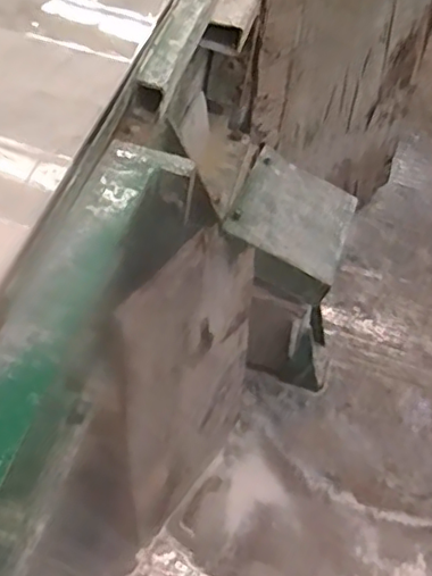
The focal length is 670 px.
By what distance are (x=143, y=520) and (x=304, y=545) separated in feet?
1.00

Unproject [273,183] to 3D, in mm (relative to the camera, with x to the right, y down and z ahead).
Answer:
(109, -198, 1257)

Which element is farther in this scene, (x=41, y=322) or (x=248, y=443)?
(x=248, y=443)

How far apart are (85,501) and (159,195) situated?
64.2cm

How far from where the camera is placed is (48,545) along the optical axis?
1.14 m

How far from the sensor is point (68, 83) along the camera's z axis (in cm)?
76.0

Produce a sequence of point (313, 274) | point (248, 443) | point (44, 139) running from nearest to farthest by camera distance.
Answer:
point (44, 139) → point (313, 274) → point (248, 443)

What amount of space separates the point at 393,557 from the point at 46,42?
3.414 feet

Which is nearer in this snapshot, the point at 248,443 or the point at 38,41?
the point at 38,41

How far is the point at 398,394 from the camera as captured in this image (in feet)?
4.72

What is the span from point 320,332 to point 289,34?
61.0 centimetres

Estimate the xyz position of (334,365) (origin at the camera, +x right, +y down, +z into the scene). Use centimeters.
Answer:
(25.6, 16.5, 146.0)

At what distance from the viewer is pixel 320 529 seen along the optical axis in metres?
1.26

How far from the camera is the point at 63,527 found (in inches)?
45.20

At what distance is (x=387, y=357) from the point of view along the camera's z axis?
148.9 centimetres

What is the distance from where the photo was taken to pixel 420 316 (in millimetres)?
1569

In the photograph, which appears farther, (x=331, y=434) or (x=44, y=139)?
(x=331, y=434)

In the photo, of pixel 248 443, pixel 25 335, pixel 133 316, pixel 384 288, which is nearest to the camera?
pixel 25 335

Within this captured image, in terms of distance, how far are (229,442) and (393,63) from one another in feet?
2.92

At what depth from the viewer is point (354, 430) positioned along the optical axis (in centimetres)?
137.2

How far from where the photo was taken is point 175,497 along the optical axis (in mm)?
1190

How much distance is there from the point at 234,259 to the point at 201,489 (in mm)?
516

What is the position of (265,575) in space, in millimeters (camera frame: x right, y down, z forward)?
(84, 486, 1180)
